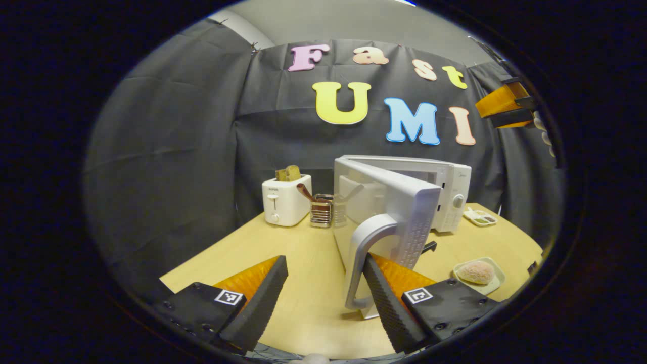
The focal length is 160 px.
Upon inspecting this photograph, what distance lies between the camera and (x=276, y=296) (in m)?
0.093

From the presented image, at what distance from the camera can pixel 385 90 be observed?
80.1cm

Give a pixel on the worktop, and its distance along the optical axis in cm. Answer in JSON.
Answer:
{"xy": [308, 282], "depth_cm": 28.5}

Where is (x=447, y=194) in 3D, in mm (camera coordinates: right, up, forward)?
(398, -37, 401)

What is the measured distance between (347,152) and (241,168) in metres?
0.647

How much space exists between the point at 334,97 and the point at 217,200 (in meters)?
0.960

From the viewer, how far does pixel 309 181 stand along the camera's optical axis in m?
0.673

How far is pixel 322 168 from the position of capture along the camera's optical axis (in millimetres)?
876

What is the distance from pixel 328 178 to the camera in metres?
0.881

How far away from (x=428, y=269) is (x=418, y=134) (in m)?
0.840

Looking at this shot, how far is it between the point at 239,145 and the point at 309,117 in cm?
46.1

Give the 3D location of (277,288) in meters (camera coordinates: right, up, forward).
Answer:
(-0.036, -0.096, 0.101)

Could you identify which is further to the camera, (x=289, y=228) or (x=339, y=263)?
(x=289, y=228)

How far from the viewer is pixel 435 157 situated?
804 mm

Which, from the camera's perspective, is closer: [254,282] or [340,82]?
[254,282]

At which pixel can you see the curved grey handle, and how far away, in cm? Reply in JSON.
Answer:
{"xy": [361, 253], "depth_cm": 12.3}

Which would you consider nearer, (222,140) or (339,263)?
(339,263)

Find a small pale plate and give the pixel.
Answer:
(493, 288)

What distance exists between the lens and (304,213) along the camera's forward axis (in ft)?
2.068

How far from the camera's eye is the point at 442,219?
1.389 ft
